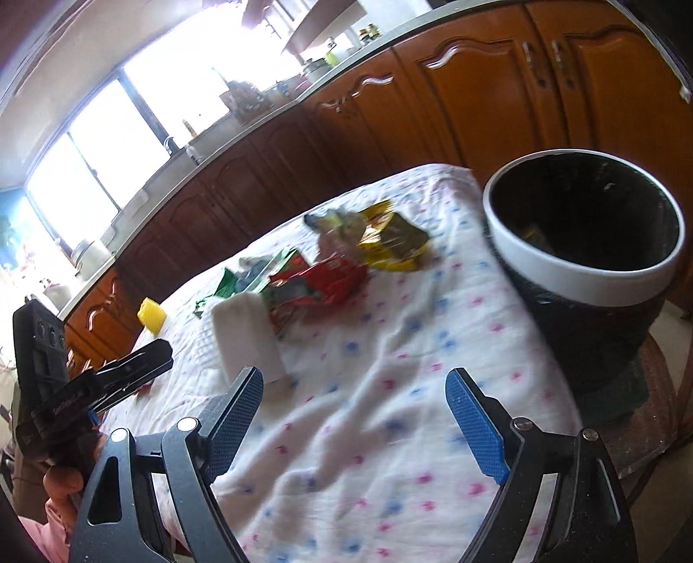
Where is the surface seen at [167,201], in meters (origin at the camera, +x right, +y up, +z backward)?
(-1.017, 0.532, -1.152)

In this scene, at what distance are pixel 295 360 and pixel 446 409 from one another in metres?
0.141

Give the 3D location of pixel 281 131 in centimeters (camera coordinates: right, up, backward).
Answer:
(-40.1, 94.8, -127.7)

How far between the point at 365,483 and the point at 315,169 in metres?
1.616

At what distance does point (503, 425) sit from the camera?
0.226ft

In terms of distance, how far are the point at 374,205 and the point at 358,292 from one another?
8.3cm

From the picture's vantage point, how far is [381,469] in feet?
0.427

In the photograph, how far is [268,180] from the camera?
4.535ft

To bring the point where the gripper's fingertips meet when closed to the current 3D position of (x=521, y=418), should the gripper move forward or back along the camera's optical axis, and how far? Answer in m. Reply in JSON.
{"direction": "back", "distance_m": 0.060}

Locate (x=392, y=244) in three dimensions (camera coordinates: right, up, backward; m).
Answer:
(0.034, 0.044, -0.218)

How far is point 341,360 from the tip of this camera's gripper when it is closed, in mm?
73

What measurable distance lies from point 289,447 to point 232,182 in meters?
1.494

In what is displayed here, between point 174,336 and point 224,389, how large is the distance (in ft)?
0.936

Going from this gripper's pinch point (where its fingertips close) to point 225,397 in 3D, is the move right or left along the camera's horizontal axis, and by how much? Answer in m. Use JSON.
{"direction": "left", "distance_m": 0.049}

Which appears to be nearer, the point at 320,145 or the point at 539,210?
the point at 539,210

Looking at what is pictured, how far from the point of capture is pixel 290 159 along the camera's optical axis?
1.380 meters

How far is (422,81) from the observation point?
0.581 m

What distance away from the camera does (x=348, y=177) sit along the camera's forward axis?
151.8cm

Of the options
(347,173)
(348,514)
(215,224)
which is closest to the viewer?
(348,514)

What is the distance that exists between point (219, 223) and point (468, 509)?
159.7cm

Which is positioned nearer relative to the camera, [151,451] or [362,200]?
[151,451]

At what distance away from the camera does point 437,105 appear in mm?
627

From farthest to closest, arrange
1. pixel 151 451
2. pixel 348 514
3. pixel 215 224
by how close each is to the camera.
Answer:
pixel 215 224
pixel 348 514
pixel 151 451

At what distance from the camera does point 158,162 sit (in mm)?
1445

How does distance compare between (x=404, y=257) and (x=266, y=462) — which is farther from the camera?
(x=404, y=257)

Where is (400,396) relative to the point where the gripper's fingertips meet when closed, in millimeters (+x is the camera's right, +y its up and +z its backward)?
(29, -25, -26)

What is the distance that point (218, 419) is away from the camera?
0.247 feet
